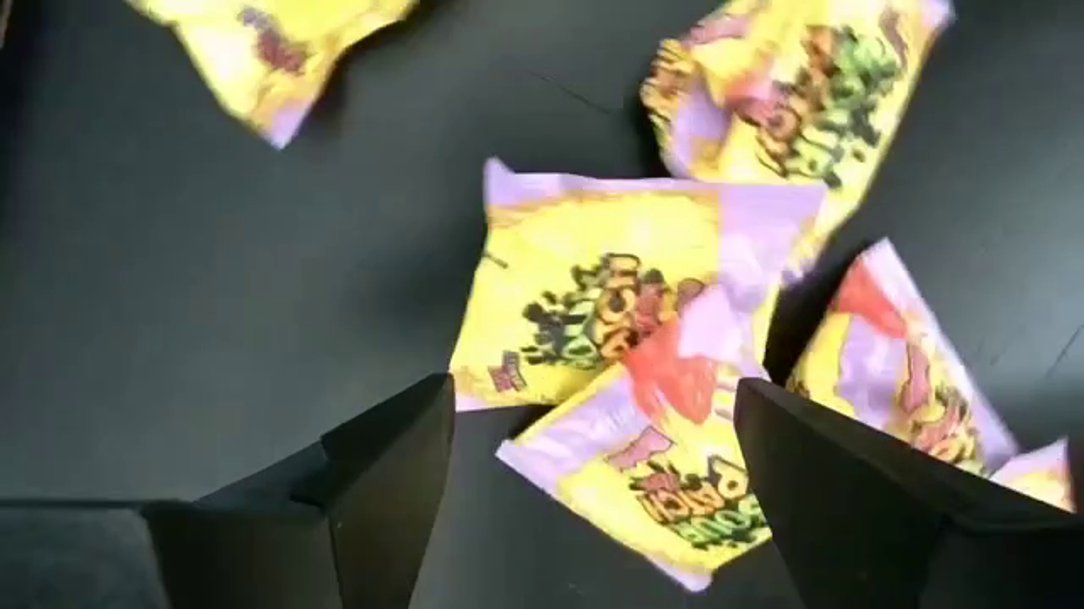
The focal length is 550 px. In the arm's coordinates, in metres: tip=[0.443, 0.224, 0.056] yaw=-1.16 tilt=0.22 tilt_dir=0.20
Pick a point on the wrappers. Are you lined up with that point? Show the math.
Wrappers: at (619, 322)
Going straight down, the gripper lands at: (583, 371)
Offset right in the image ≈ 0.008 m
Offset up in the image ≈ 0.013 m
Image right, in the arm's axes = (cos(yaw), sin(yaw)) = (cos(-1.16), sin(-1.16)) = (0.399, -0.917)
Image up, in the arm's axes = (-sin(yaw), cos(yaw)) = (0.917, 0.399)
Move = offset right · image right + offset up · image up = 0.008 · (0.399, -0.917) + 0.013 · (0.917, 0.399) = (0.015, -0.002) m
New position = tip + move = (0.443, 0.224) + (0.015, -0.002) = (0.458, 0.222) m
Length of the move = √(0.015² + (-0.002)²) = 0.015 m
Lined up (within 0.02 m)? 0.015 < 0.02, so yes
